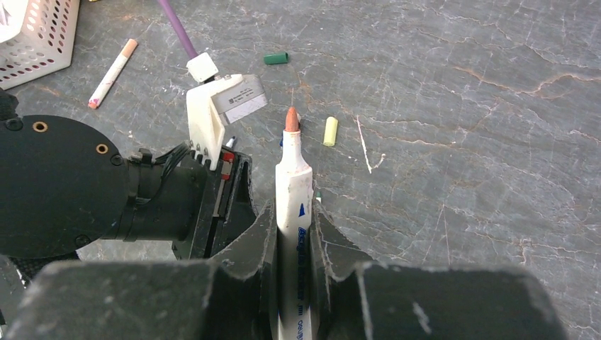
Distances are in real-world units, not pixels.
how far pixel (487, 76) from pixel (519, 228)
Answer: 15.7 centimetres
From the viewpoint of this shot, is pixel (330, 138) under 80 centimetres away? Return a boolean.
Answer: true
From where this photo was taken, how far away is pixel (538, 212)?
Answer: 26.5 centimetres
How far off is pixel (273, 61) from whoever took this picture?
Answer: 39.0 centimetres
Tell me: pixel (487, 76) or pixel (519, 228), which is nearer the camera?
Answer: pixel (519, 228)
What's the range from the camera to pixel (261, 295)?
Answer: 6.1 centimetres
